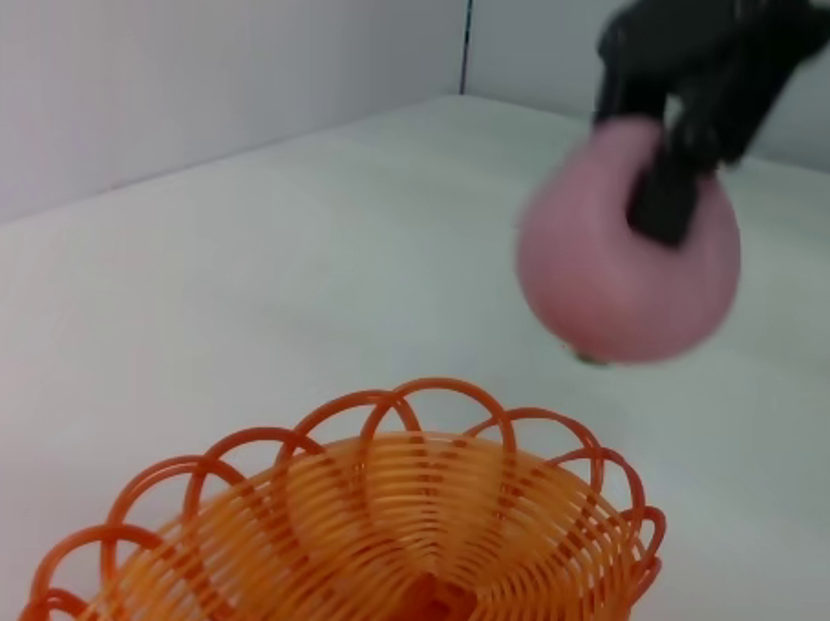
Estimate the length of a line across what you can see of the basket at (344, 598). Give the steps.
True span ≈ 13.3 cm
Edges: (41, 566), (659, 566)
Span in pixels = 659 − 41 = 618 px
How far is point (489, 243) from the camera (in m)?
0.564
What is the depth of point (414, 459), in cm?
31.0
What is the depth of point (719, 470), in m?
0.387
